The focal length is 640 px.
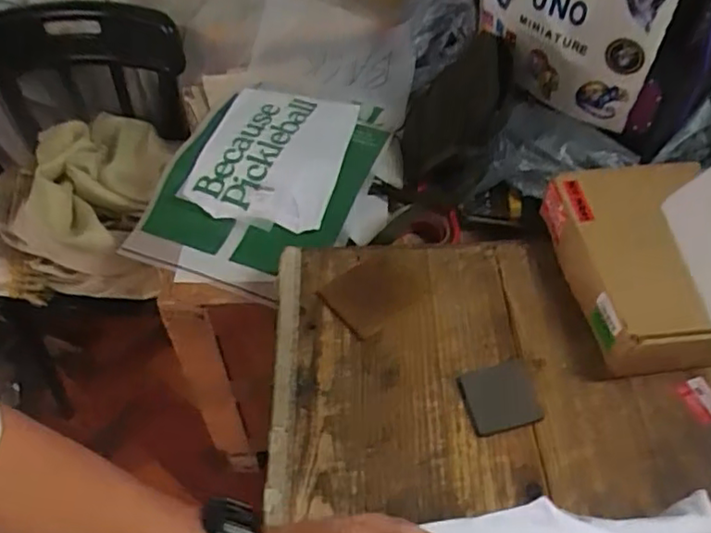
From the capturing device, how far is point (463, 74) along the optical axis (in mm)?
1016

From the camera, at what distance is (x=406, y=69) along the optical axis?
45.19 inches

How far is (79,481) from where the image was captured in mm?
408

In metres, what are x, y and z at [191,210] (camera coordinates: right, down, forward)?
(-0.258, -0.088, 1.004)

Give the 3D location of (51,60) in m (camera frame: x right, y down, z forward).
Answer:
(-0.553, -0.375, 1.161)

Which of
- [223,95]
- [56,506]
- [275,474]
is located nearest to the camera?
[56,506]

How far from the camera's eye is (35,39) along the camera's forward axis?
1129mm

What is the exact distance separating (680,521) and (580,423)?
0.197m

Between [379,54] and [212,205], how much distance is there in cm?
42.2

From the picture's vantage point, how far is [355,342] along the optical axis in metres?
0.781

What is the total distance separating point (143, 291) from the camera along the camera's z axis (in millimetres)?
1149

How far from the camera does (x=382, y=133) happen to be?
108.6 centimetres

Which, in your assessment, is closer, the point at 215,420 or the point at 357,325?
the point at 357,325

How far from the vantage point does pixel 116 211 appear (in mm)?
1144

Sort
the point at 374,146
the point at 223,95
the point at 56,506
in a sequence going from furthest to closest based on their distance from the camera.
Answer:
the point at 223,95
the point at 374,146
the point at 56,506

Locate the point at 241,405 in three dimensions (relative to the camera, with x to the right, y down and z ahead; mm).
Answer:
(-208, 253, 1161)

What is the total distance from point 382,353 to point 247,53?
28.74 inches

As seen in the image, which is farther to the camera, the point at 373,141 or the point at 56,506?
the point at 373,141

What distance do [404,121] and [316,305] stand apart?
0.430 metres

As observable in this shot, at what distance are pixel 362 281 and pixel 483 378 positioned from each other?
20.3 cm

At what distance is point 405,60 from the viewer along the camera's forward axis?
1147 millimetres

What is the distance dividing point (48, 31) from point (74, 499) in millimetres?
1062

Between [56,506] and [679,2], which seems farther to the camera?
[679,2]
